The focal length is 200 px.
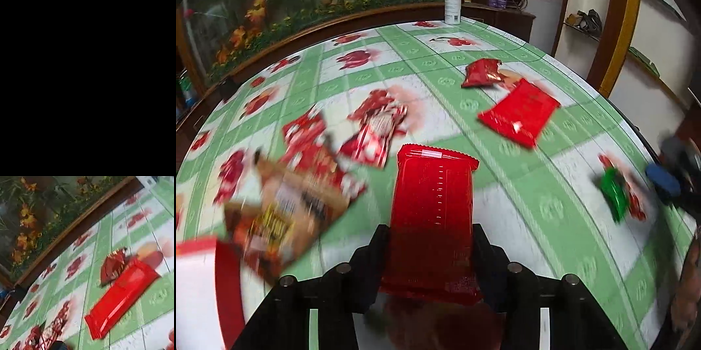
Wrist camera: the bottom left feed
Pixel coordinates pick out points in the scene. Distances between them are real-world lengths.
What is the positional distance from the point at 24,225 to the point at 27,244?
0.156 m

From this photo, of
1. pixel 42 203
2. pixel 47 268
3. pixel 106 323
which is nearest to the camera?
pixel 106 323

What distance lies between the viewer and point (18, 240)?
1554 mm

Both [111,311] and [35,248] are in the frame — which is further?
[35,248]

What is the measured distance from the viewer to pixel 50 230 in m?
1.525

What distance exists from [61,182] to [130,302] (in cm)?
132.6

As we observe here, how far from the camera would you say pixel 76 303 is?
36.5 centimetres

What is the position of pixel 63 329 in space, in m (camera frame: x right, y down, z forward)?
(-0.045, 0.112, 0.333)

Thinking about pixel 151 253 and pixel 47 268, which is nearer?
pixel 151 253

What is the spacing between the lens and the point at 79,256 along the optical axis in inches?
22.77

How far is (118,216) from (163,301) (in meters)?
0.422

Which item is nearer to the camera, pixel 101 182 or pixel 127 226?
pixel 127 226

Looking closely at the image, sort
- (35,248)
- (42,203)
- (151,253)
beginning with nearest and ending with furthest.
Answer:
(151,253), (42,203), (35,248)

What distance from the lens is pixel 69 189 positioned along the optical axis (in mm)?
1393

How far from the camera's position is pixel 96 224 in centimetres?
72.0

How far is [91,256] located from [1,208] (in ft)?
4.145

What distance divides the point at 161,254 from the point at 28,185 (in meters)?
1.348

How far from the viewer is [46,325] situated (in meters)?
0.402

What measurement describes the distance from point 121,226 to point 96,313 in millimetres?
291

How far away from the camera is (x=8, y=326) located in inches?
28.88

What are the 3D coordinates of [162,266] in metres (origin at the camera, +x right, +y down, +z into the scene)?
(0.095, 0.004, 0.242)

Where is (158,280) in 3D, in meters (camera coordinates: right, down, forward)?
(0.085, 0.020, 0.228)

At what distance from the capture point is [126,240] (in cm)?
39.8
